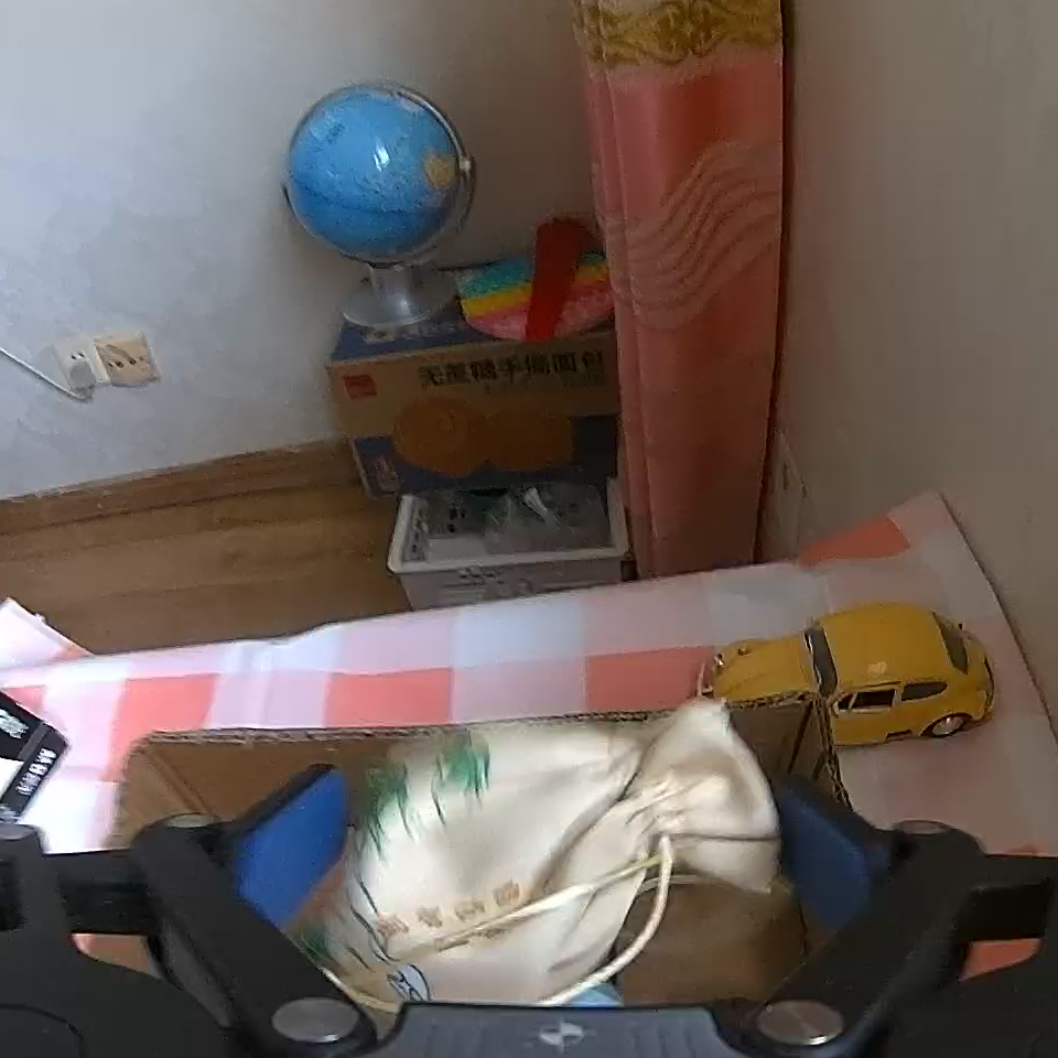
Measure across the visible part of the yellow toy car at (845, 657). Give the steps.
Real size ≈ 5.1 cm
Edge pixels: (841, 610), (854, 744)
Apparent size = sqrt((854 - 841)^2 + (744 - 610)^2) = 135 px
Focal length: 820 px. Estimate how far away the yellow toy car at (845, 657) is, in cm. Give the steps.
Depth = focal length * real size / apparent size = 820 * 5.1 / 135 = 31.0 cm
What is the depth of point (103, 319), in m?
1.043
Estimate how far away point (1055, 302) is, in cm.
26.4
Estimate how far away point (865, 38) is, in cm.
37.9
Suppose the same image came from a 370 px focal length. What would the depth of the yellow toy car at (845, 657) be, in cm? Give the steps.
Depth = focal length * real size / apparent size = 370 * 5.1 / 135 = 14.0 cm
